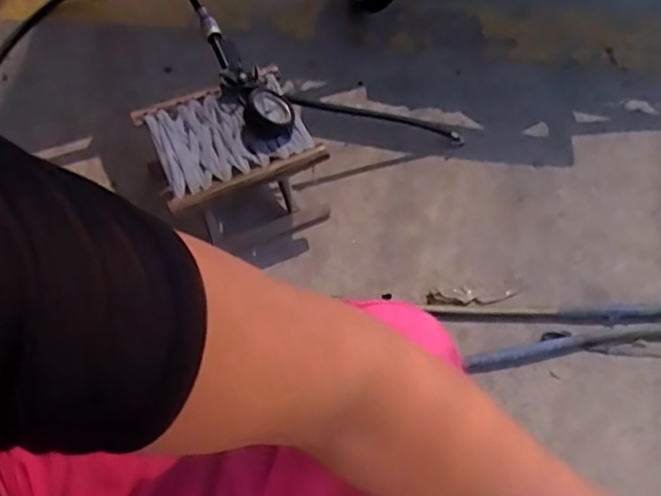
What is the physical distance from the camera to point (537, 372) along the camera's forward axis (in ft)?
2.92

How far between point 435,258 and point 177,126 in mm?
444

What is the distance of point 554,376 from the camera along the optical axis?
2.927ft

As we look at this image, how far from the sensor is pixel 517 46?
121.6 cm

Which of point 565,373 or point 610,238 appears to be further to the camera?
point 610,238

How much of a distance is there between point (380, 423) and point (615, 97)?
1.03 meters

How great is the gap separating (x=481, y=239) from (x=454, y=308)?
134 millimetres

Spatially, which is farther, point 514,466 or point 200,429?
point 514,466

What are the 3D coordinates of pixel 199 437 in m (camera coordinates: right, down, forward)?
(-0.053, 0.076, 0.245)

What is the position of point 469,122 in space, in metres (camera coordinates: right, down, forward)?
(0.240, -0.219, 1.114)

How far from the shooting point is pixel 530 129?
3.638ft

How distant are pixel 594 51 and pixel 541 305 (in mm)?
539

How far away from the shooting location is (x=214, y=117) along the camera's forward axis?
3.052 ft

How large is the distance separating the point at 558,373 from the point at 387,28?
70.3 cm

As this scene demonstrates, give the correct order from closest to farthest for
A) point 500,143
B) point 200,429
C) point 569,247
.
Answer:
point 200,429 < point 569,247 < point 500,143

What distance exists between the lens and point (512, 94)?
116.0 cm

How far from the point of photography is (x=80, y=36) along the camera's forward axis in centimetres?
118.9

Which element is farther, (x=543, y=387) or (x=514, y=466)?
(x=543, y=387)

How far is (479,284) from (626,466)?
11.78 inches

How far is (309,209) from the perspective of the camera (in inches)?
39.31

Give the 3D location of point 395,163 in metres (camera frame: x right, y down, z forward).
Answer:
(0.108, -0.143, 1.065)

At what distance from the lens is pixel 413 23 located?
1.21 meters

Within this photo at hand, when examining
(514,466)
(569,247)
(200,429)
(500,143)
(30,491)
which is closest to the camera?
(200,429)
